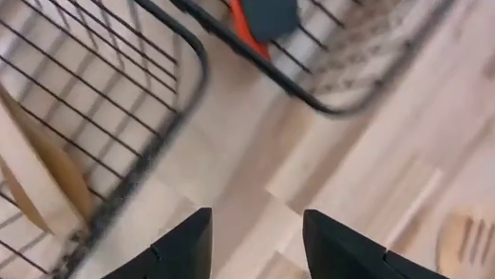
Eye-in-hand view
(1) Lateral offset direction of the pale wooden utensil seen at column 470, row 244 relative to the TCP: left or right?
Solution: Right
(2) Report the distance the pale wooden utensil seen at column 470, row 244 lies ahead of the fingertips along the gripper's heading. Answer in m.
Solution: 0.157 m
